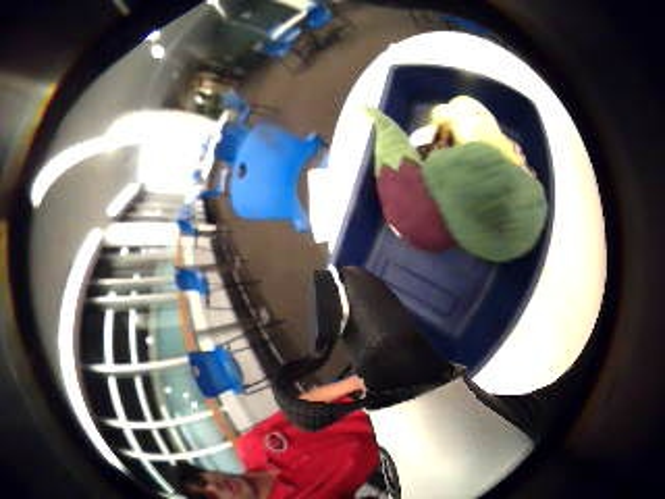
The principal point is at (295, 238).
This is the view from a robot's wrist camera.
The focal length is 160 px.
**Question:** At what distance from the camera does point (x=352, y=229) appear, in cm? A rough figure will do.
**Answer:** 22 cm

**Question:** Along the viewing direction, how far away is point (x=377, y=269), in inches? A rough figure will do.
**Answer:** 11 in

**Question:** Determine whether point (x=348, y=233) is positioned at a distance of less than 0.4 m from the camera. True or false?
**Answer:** true

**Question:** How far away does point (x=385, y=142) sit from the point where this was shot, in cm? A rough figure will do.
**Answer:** 16 cm

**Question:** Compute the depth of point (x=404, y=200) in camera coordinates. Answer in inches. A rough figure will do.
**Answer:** 6 in

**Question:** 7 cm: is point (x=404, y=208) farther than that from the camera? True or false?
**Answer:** true

